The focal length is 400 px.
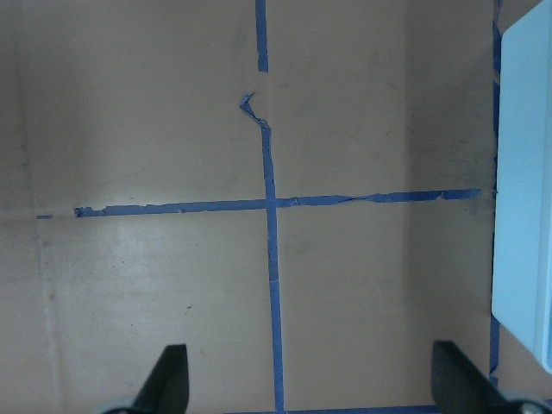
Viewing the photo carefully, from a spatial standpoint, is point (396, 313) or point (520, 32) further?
point (396, 313)

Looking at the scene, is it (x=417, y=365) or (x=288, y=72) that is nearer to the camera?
(x=288, y=72)

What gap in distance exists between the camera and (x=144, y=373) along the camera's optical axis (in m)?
0.448

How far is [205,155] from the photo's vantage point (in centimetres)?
41.6

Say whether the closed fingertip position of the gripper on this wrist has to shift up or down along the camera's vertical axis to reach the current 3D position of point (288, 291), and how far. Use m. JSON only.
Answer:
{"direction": "down", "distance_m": 0.034}

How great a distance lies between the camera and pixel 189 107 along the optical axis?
1.346ft

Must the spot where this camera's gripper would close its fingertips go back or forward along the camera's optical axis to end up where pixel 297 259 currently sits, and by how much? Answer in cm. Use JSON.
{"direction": "forward", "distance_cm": 26.9}

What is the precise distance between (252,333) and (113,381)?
16.9 centimetres

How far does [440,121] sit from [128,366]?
430 mm

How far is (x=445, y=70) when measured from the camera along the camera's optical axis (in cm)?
40.2

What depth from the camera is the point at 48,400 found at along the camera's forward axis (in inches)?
17.89

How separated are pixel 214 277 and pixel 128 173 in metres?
0.142

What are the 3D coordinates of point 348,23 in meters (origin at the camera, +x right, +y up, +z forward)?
(0.067, 0.181, 0.398)

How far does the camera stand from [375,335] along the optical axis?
43.9cm

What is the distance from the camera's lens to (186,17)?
0.399m

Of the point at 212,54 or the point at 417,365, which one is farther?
the point at 417,365

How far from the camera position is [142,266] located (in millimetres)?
433

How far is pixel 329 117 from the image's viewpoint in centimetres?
41.0

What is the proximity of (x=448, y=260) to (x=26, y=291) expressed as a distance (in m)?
0.461

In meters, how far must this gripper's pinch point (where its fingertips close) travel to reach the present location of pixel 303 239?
0.268

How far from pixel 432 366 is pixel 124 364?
399 mm

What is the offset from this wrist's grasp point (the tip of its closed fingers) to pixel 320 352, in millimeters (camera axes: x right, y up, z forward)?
(33, -104, 283)

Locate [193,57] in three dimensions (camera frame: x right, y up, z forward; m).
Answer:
(-0.089, 0.149, 0.404)

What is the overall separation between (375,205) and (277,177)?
4.25 inches

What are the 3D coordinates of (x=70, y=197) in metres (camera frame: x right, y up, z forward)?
(-0.224, 0.008, 0.424)
